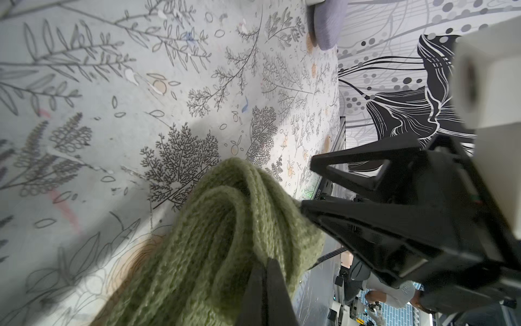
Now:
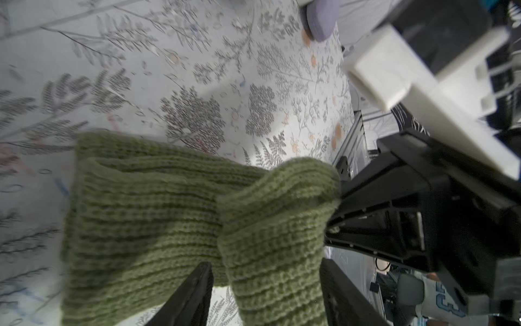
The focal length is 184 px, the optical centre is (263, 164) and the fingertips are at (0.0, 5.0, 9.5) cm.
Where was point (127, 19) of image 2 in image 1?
[84, 29]
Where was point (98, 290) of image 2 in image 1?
out of view
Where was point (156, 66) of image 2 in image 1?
[134, 101]
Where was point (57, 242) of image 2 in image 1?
out of view
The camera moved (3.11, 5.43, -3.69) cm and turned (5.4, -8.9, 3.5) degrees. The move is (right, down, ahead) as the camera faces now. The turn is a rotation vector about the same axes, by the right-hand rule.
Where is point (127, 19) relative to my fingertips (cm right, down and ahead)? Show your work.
Match in image 1: (84, 29)
Lens distortion: small, but non-square pixels can throw off triangulation
Estimated depth ≈ 12.9 cm
Right of the camera ≈ -9.6 cm
Down from the camera ≈ -9.5 cm
Offset = (right, down, depth) - fingertips = (-9.6, -9.5, 12.9) - (0.0, 5.0, 9.5) = (-9.6, -14.5, 3.4) cm
Between the fingers? no
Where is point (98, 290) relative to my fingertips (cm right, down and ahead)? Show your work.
Match in image 1: out of view, so can't triangulate
Estimated depth ≈ 9.9 cm
Right of the camera ≈ -8.9 cm
Down from the camera ≈ 6.4 cm
Offset = (right, down, depth) - fingertips = (-8.9, 6.4, 9.9) - (0.0, 5.0, 9.5) = (-8.9, 1.4, 0.4) cm
Between the fingers? no
